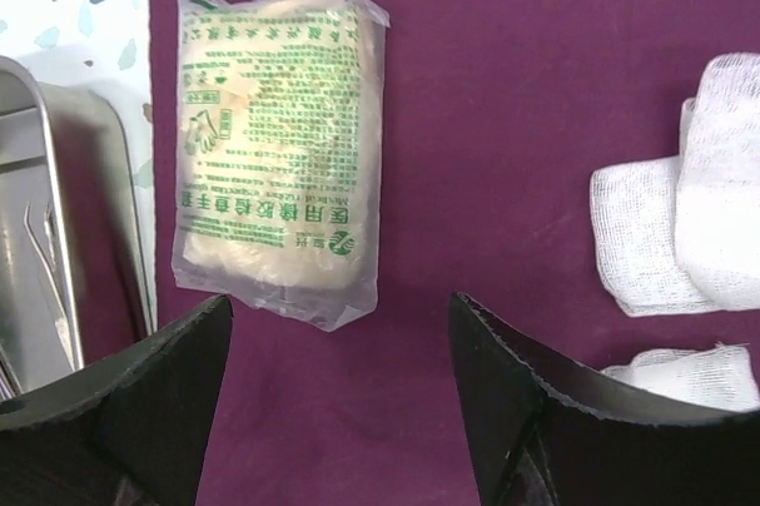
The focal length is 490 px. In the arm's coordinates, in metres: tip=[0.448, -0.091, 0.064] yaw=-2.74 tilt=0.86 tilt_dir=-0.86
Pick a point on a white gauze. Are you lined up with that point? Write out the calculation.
White gauze: at (719, 178)
Where the gripper would land if lowered straight down: (372, 285)
Offset right in the image ≈ 0.107 m
Offset up in the image ≈ 0.037 m
Image right, in the arm's axes = (cos(yaw), sin(yaw)) = (cos(-2.74), sin(-2.74)) = (-0.920, -0.391)
Image up, in the arm's axes = (-sin(yaw), cos(yaw)) = (0.391, -0.920)
Move = offset right · image right + offset up · image up = 0.107 · (-0.920, -0.391) + 0.037 · (0.391, -0.920) = (-0.084, -0.076) m
Goal = tip + move = (0.448, -0.091) + (-0.084, -0.076) = (0.364, -0.167) m
Length of the move = √((-0.084)² + (-0.076)²) = 0.113 m
Lined up (within 0.02 m)? 0.113 ≥ 0.02, so no
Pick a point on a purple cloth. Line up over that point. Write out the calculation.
Purple cloth: at (552, 40)
Where the gripper would land if lowered straight down: (372, 285)
Offset right in the image ≈ 0.061 m
Offset up in the image ≈ 0.084 m
Image right, in the arm's axes = (cos(yaw), sin(yaw)) = (cos(-2.74), sin(-2.74)) = (-0.920, -0.391)
Image up, in the arm's axes = (-sin(yaw), cos(yaw)) = (0.391, -0.920)
Move = offset right · image right + offset up · image up = 0.061 · (-0.920, -0.391) + 0.084 · (0.391, -0.920) = (-0.023, -0.101) m
Goal = tip + move = (0.448, -0.091) + (-0.023, -0.101) = (0.425, -0.192) m
Length of the move = √((-0.023)² + (-0.101)²) = 0.104 m
Lined up to begin with (within 0.02 m)? 0.104 ≥ 0.02, so no
